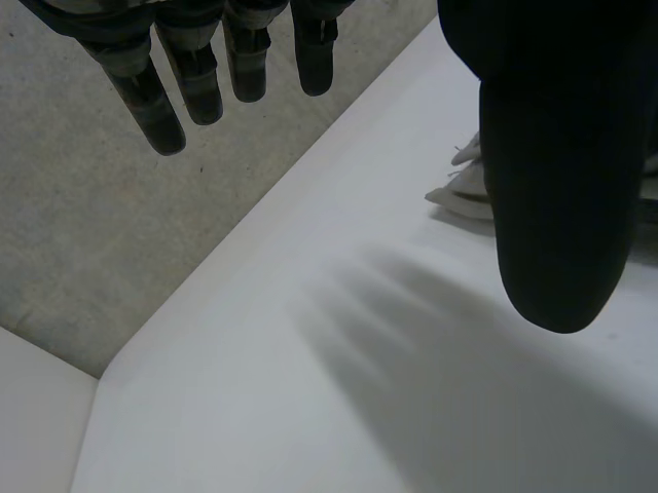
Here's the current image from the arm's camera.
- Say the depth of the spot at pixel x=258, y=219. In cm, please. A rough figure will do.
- About 60 centimetres
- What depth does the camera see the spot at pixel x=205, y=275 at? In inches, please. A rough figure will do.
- About 24 inches
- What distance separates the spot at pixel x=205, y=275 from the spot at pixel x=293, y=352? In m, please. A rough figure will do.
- About 0.34 metres
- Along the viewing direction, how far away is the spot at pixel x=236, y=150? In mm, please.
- About 639 millimetres
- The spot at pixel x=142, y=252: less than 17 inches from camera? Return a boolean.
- False
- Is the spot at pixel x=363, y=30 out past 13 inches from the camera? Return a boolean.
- True
